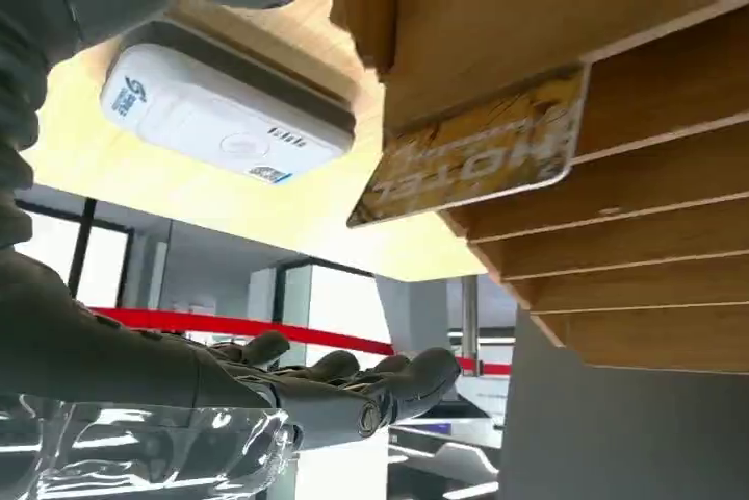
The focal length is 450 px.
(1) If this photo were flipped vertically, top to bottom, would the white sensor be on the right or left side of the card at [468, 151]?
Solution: left
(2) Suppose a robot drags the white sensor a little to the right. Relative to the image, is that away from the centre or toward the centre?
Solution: toward the centre
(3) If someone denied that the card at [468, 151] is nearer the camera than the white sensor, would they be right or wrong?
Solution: wrong
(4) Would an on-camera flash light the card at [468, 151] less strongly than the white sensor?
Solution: no
